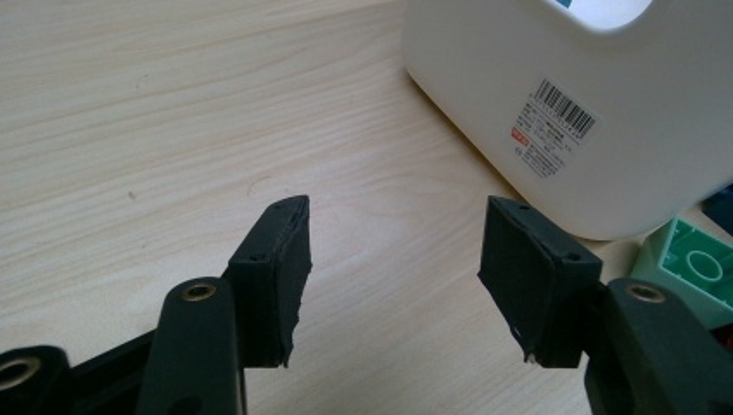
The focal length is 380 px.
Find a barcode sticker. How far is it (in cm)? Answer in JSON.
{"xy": [555, 125], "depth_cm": 14.0}
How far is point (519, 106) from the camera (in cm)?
15.1
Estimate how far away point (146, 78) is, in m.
0.216
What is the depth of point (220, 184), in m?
0.179
